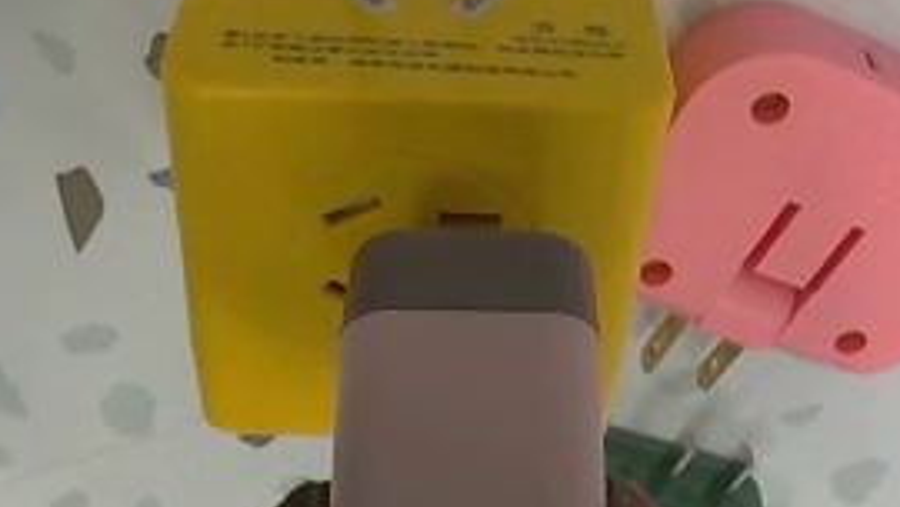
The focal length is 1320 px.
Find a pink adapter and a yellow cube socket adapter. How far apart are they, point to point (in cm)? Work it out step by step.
Pink adapter: pixel (845, 185), depth ≈ 20.8 cm
Yellow cube socket adapter: pixel (408, 51), depth ≈ 15.2 cm
Gap across the image ≈ 6.7 cm
Depth gap = 20.8 - 15.2 = 5.6 cm
Distance = √(gap across the image² + depth gap²) = √(6.7² + 5.6²) = 8.7 cm
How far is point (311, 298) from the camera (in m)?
0.167
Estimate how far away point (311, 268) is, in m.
0.164
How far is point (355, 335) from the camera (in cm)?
13.2
